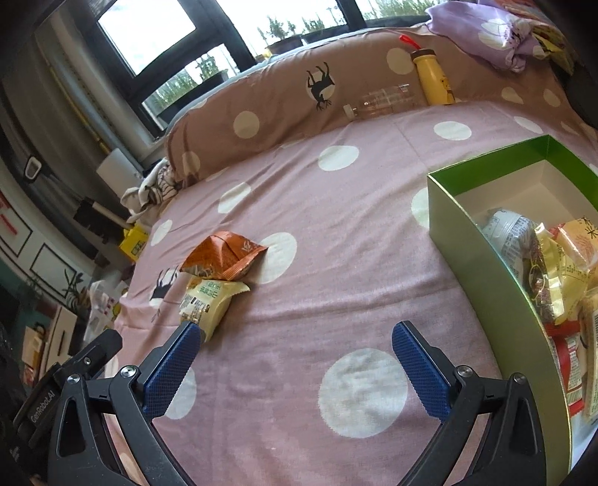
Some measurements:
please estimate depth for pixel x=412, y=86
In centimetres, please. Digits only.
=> 35.6
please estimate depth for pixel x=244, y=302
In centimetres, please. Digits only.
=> 24.7
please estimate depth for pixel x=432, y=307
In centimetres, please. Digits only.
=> 15.8
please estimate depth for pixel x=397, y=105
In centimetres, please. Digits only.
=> 37.1
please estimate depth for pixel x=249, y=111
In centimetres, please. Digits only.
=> 46.5
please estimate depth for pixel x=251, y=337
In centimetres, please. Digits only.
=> 21.6
